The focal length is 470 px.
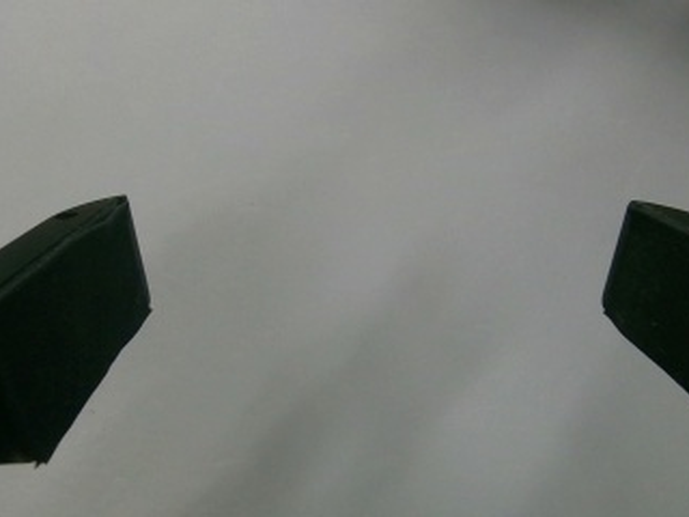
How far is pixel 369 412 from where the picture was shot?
0.517 feet

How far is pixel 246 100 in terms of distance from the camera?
23.5cm

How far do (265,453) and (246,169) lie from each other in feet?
0.398

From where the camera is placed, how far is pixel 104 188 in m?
0.206

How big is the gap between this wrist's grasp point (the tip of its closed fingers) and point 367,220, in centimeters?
9.1

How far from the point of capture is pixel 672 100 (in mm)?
237

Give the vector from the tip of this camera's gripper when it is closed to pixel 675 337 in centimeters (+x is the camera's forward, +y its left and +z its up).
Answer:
(-3.3, -4.8, -1.7)

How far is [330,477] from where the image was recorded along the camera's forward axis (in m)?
0.147

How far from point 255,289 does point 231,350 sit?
0.99 inches

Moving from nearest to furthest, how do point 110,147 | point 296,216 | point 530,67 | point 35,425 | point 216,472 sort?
point 35,425, point 216,472, point 296,216, point 110,147, point 530,67

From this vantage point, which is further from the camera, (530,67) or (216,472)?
(530,67)

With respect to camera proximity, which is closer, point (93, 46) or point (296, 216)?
point (296, 216)

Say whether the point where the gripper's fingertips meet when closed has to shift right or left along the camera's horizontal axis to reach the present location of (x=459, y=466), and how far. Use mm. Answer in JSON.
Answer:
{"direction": "right", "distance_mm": 31}

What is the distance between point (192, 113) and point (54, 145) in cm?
6.5

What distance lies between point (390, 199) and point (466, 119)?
0.207 ft

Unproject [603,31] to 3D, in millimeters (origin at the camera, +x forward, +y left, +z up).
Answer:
(265, -149, 130)

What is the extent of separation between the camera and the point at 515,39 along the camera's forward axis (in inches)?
10.24

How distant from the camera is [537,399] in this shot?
0.160 metres

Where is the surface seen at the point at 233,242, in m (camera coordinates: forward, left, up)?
(0.192, 0.045, 0.007)

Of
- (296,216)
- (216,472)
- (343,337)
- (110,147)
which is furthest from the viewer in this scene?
(110,147)

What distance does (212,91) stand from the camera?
238mm

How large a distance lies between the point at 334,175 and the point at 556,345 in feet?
0.375

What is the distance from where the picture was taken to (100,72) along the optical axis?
0.246 meters

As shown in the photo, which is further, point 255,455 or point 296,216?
point 296,216

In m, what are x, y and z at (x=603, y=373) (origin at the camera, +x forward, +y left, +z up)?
(0.165, -0.093, -0.041)

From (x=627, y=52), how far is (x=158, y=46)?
25.9 cm

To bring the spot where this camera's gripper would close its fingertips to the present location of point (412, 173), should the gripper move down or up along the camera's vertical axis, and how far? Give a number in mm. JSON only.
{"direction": "up", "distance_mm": 34}
